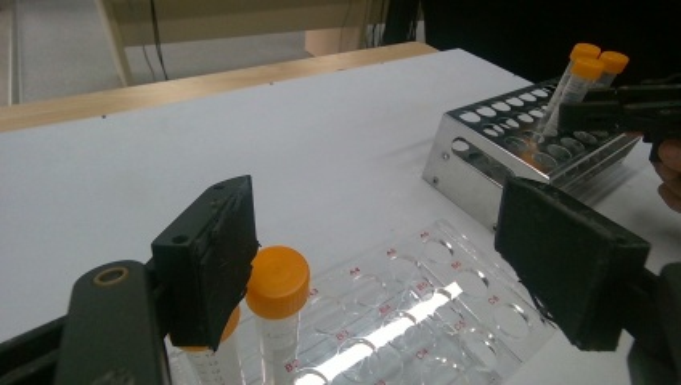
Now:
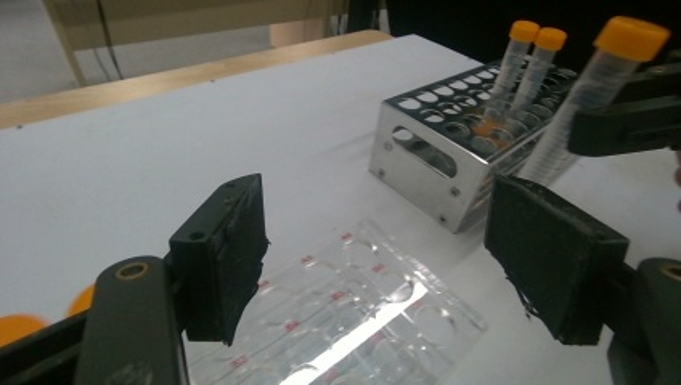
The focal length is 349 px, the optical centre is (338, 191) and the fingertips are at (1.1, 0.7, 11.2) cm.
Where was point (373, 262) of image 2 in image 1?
[450, 259]
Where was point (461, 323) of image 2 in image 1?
[535, 319]
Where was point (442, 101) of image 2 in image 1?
[501, 116]
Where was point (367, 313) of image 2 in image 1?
[445, 306]
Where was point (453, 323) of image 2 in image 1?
[527, 319]
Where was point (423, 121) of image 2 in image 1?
[484, 134]
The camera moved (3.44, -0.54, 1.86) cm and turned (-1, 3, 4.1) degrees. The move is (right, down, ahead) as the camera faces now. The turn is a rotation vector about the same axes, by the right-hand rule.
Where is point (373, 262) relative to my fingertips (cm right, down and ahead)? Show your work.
Match in image 1: (450, 259)
Lens distortion: small
Corrected for the turn = (450, 259) rotated by (1, -3, -4.1) degrees = (434, 244)
Parallax in x = 434 - 373 = 61 px
Pixels from centre = 434 - 338 = 96 px
Depth = (focal length × move right - pixels from centre × move ahead) / parallax = (349 × 3.44 - 96 × 1.86) / 61 = (1200.56 - 178.56) / 61 = 1022 / 61 = 16.8 cm
Right of the camera = (x - centre x) × depth / focal length = (373 - 338) × 16.8 / 349 = 1.7 cm
Down from the camera = (y - centre y) × depth / focal length = (262 - 191) × 16.8 / 349 = 3.4 cm
From the fingertips = (right, down, depth) - fingertips = (1.7, 3.4, 16.8) - (1.1, 0.7, 11.2) = (0.6, 2.7, 5.6) cm
Between the fingers? no
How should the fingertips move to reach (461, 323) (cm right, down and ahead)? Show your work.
Match in image 1: (535, 319)
Lens distortion: small
Corrected for the turn = (535, 319) rotated by (1, -3, -4.1) degrees = (519, 295)
Parallax in x = 519 - 461 = 58 px
Pixels from centre = 519 - 338 = 181 px
Depth = (focal length × move right - pixels from centre × move ahead) / parallax = (349 × 3.44 - 181 × 1.86) / 58 = (1200.56 - 336.66) / 58 = 863.9 / 58 = 14.9 cm
Right of the camera = (x - centre x) × depth / focal length = (461 - 338) × 14.9 / 349 = 5.3 cm
Down from the camera = (y - centre y) × depth / focal length = (323 - 191) × 14.9 / 349 = 5.6 cm
From the fingertips = (right, down, depth) - fingertips = (5.3, 5.6, 14.9) - (1.1, 0.7, 11.2) = (4.2, 4.9, 3.7) cm
Between the fingers? no
